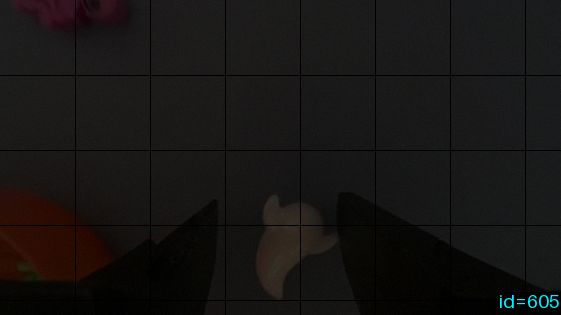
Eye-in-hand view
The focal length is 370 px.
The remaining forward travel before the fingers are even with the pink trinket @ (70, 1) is 2.4 cm.
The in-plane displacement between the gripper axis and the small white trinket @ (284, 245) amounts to 0.4 cm right and 0.8 cm down.
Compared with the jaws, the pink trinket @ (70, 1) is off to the left.
